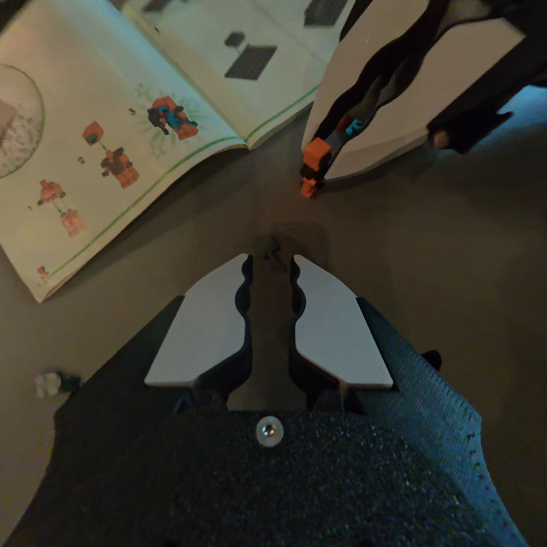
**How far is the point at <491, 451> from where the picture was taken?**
15.0cm, roughly.

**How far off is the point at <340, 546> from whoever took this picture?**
3.6cm from the camera.

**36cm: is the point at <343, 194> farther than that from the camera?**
no

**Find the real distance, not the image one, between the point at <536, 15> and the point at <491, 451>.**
Around 23.0cm.

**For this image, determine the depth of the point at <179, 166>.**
Its depth is about 15.5cm.

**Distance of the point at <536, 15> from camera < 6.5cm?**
no

